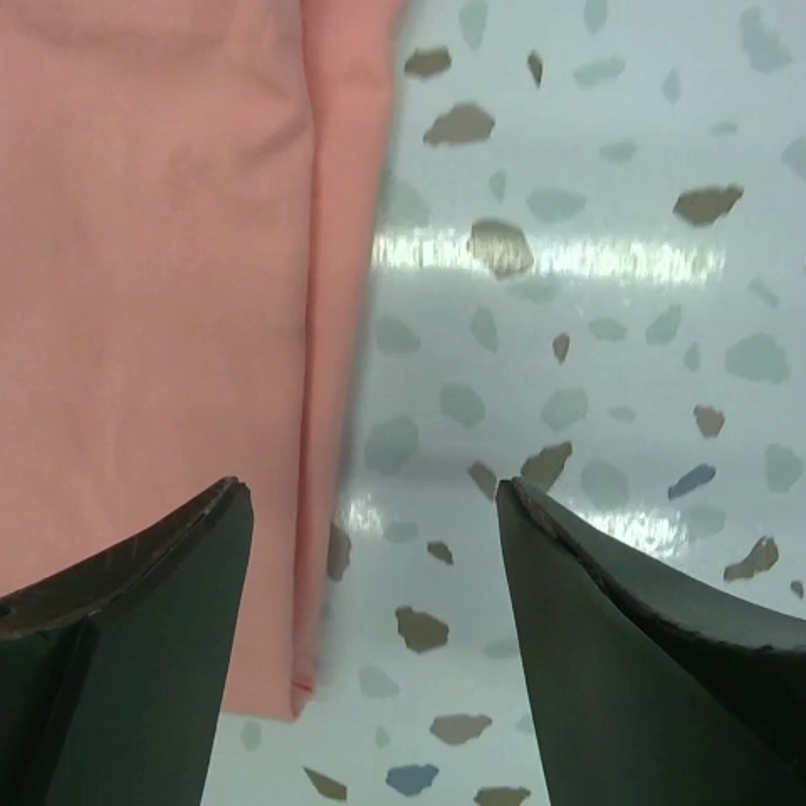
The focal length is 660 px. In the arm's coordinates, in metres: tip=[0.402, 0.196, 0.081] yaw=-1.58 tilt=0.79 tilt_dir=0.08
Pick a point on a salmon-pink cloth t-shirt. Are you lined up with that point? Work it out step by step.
Salmon-pink cloth t-shirt: pixel (101, 202)
Going straight down, the gripper lands at: (390, 451)
Offset right in the image ≈ -0.085 m
Offset up in the image ≈ 0.076 m
Image right, in the arm's axes = (cos(yaw), sin(yaw)) = (cos(-1.58), sin(-1.58)) = (-0.009, -1.000)
Image up, in the arm's axes = (-sin(yaw), cos(yaw)) = (1.000, -0.009)
Move = offset right * image right + offset up * image up = -0.085 * (-0.009, -1.000) + 0.076 * (1.000, -0.009) = (0.077, 0.084) m
Target = tip + move = (0.402, 0.196) + (0.077, 0.084) = (0.479, 0.280) m
Distance to move = sqrt(0.077^2 + 0.084^2) = 0.114 m
Lined up (within 0.02 m)? 0.114 >= 0.02, so no
